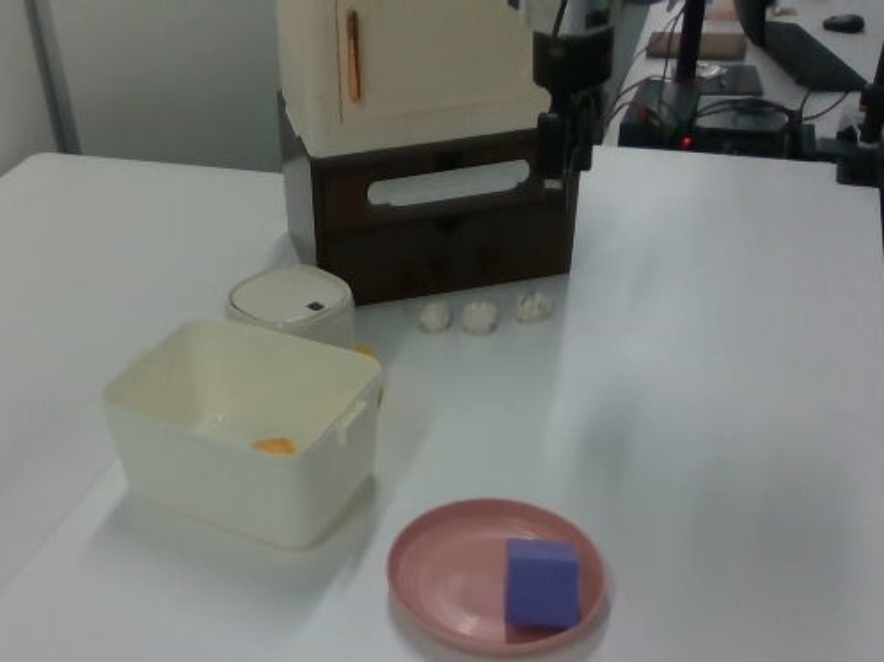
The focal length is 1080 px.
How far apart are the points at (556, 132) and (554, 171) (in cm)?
3.8
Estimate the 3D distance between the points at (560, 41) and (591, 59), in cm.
3.8
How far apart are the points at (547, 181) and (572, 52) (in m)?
0.125
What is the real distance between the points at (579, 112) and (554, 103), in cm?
3.1
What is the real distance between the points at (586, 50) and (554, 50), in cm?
2.9
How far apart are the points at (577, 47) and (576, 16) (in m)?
0.030
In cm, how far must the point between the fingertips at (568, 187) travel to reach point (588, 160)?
4.6
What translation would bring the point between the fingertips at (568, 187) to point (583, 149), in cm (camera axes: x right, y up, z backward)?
1.9, 4.3, -1.6
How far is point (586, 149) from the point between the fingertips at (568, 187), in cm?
5.0
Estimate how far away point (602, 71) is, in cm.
102.0
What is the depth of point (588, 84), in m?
1.020
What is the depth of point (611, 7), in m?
0.980
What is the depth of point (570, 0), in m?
0.968
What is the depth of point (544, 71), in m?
1.027
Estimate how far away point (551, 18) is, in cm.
98.5
